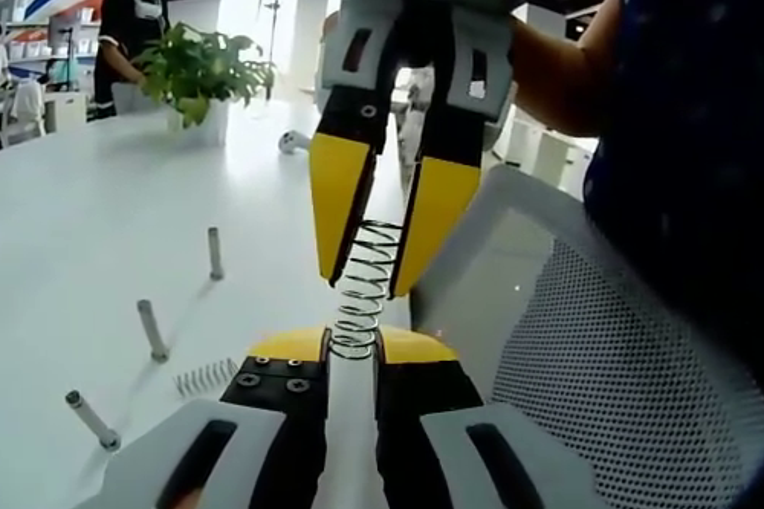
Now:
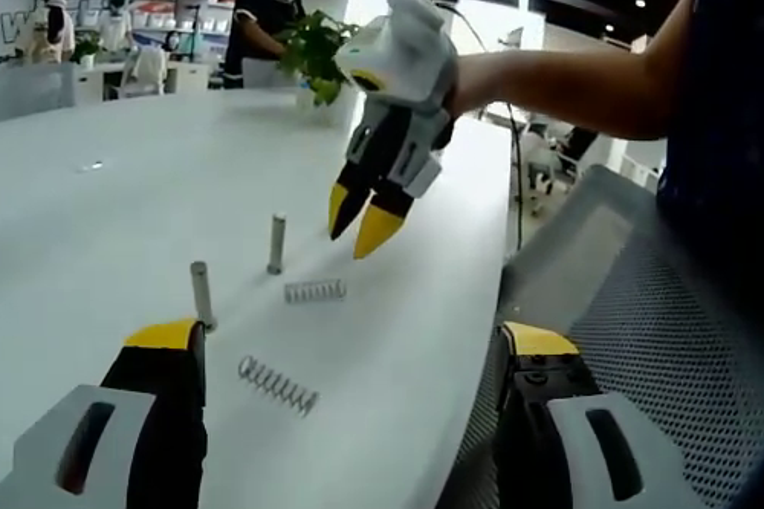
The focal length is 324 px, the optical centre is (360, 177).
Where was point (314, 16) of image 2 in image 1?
[176, 29]
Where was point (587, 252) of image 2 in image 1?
[504, 267]
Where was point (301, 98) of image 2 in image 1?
[172, 121]
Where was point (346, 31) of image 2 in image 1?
[208, 42]
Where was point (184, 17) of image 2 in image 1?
[58, 43]
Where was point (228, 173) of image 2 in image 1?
[99, 231]
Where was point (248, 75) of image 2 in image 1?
[119, 101]
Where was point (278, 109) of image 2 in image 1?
[152, 135]
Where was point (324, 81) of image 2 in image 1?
[190, 100]
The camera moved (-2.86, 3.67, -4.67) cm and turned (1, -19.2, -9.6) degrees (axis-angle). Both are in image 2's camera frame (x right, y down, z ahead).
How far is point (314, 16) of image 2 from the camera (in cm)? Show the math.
In image 1: (176, 29)
Lens distortion: too large to triangulate
Depth ≈ 84.3 cm
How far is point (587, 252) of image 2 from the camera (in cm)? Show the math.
In image 1: (504, 267)
Lens distortion: too large to triangulate
Depth ≈ 24.5 cm
